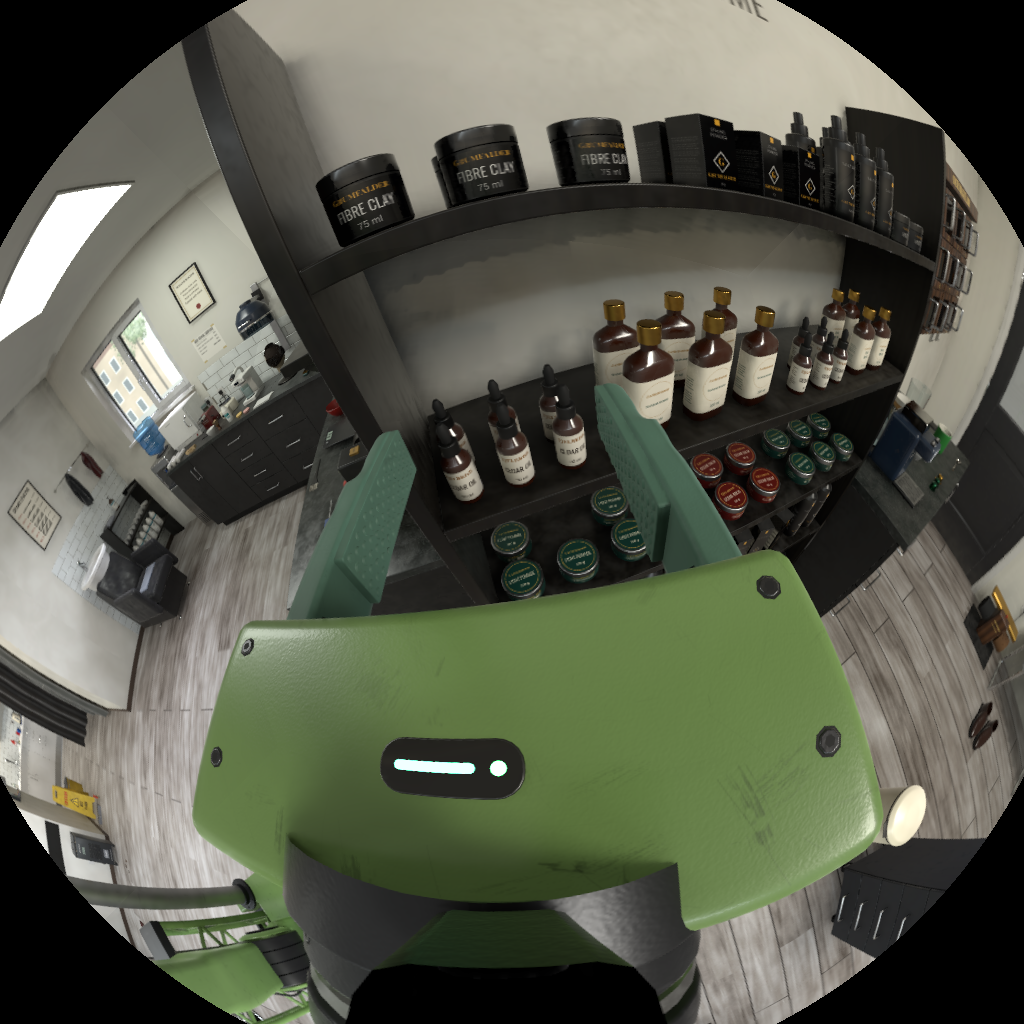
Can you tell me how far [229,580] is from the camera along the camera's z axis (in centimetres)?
220.8

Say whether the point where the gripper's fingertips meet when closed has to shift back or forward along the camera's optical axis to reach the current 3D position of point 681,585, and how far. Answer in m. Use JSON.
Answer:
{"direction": "back", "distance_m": 0.096}

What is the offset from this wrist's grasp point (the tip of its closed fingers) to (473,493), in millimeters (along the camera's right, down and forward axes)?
(-35, 17, 227)

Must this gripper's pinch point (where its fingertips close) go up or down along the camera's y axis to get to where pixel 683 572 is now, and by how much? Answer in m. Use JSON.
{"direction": "down", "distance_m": 0.046}

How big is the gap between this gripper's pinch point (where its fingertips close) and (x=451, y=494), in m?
0.263

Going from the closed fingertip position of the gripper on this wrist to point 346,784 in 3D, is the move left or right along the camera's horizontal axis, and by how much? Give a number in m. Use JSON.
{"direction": "left", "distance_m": 0.017}

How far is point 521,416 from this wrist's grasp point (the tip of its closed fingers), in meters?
0.333

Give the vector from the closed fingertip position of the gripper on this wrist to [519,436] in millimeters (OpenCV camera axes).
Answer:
(13, -38, 195)

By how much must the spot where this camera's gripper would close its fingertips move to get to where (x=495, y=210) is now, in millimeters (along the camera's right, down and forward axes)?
(-5, -148, 15)

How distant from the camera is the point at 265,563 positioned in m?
2.221

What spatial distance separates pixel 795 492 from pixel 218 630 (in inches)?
131.24

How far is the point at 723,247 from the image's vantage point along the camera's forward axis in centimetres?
38.3

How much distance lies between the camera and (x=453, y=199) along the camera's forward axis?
17.4 centimetres

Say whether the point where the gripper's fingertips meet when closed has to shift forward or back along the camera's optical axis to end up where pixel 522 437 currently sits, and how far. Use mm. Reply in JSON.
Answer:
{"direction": "forward", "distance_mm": 197}

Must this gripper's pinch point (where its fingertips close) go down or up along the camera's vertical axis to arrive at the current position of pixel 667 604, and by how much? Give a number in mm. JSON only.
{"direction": "down", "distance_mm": 50}

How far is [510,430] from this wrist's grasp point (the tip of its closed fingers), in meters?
0.187

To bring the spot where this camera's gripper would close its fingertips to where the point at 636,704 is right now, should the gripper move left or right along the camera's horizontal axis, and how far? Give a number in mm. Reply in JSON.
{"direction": "right", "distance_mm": 20}

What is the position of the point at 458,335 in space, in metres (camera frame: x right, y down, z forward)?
(-0.074, -0.245, 0.436)

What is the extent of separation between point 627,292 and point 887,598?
2.150 meters

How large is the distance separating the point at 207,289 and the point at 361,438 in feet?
10.180
